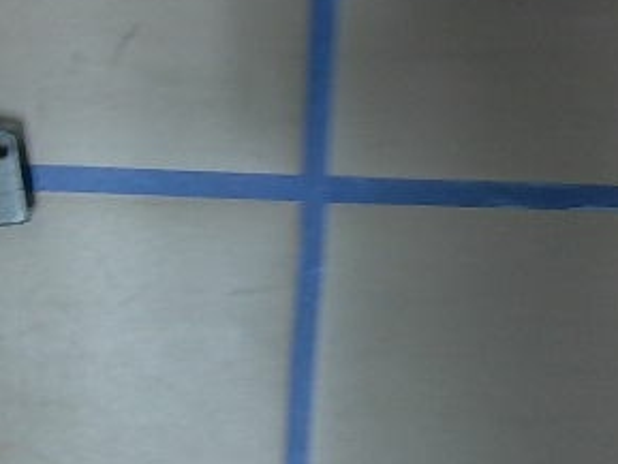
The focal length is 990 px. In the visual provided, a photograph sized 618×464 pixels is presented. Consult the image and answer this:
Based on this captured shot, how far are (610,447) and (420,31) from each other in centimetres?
18.3

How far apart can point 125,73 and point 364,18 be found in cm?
8.8

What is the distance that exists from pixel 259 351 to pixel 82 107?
115mm

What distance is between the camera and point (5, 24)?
1.141 ft

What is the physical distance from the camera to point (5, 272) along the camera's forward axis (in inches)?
14.70

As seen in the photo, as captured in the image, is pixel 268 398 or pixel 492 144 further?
pixel 268 398

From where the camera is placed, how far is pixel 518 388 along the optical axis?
1.286 ft

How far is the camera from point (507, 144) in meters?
0.365

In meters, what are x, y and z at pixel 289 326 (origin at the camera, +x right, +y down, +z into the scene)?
(-0.007, 0.036, 0.382)

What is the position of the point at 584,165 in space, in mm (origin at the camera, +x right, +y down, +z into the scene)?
(101, -24, 368)

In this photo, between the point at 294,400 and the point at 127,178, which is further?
the point at 294,400

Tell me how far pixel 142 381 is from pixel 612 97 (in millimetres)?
207

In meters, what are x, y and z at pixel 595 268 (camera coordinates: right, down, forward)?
(0.108, 0.014, 0.379)

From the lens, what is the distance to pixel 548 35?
1.163ft

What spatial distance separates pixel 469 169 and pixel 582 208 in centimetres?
4.5

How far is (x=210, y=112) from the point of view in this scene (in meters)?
0.359

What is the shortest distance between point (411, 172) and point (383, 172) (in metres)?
0.010

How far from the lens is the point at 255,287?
1.239 ft

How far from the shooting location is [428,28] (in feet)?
1.157

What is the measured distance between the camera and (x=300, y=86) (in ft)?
1.172
